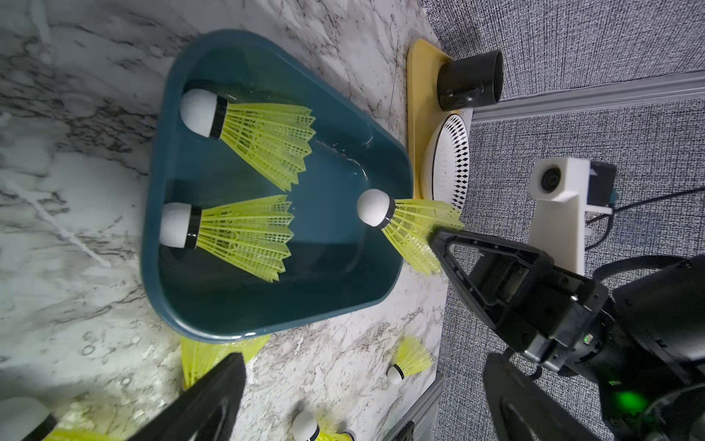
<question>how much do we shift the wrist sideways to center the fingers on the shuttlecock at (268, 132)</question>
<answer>left: 6.1 cm</answer>
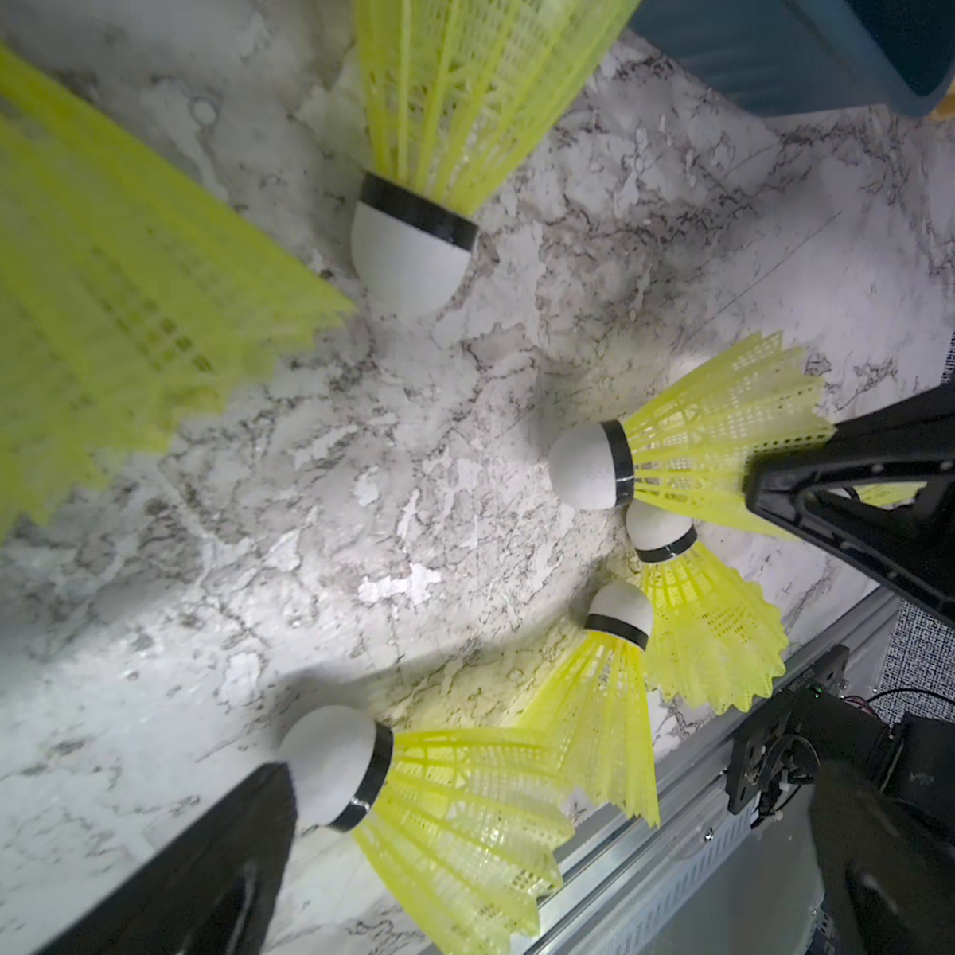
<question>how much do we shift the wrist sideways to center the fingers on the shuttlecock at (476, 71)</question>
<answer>left: 1.2 cm</answer>
